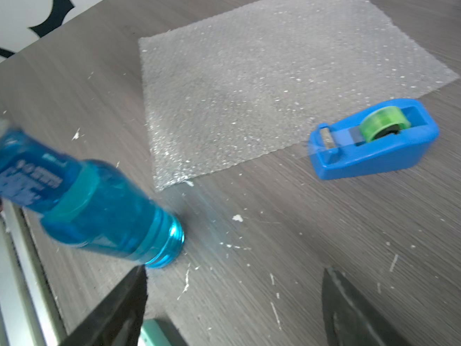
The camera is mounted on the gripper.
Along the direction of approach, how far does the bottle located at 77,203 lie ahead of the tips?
approx. 4.5 cm
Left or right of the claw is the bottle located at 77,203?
left
